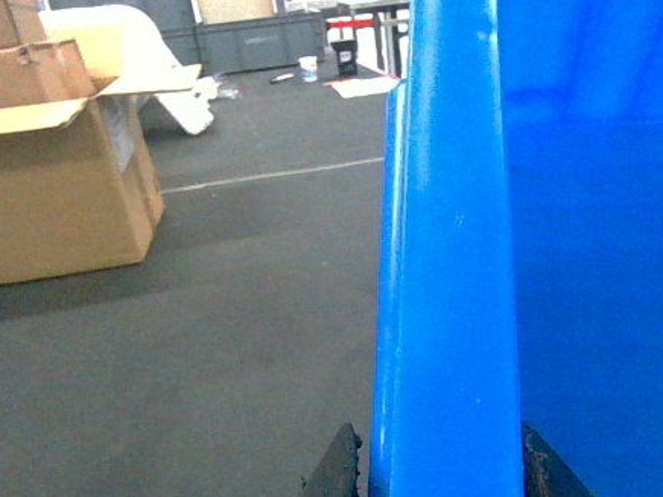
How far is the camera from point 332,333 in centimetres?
72.1

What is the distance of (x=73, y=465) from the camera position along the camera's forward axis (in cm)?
56.7

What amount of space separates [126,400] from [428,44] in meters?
0.63

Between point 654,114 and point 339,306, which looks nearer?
point 654,114

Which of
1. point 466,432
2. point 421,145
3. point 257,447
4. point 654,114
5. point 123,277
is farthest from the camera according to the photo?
point 123,277

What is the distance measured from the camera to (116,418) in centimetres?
62.7

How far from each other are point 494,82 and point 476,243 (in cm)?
3.2

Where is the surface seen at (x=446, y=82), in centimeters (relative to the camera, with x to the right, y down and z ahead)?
(1.9, -2.7, 10.0)

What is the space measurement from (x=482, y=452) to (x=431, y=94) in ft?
0.19

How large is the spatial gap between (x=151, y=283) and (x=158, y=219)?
271 mm

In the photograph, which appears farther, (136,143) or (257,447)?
(136,143)

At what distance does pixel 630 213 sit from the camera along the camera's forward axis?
253 mm

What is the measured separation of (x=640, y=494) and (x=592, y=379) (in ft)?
0.15

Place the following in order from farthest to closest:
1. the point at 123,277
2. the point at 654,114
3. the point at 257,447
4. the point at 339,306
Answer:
the point at 123,277, the point at 339,306, the point at 257,447, the point at 654,114

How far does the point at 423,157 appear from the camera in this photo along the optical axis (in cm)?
9.1

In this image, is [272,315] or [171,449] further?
[272,315]

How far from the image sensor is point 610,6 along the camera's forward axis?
226 mm

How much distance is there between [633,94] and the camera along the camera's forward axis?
0.851ft

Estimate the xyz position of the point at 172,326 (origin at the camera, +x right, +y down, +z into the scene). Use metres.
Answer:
(-0.201, 0.099, 0.792)

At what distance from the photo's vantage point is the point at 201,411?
616 mm

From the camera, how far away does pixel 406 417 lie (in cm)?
7.1

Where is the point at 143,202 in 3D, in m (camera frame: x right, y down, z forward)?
(-0.314, -0.075, 1.073)

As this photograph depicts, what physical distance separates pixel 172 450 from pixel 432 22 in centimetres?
53.6
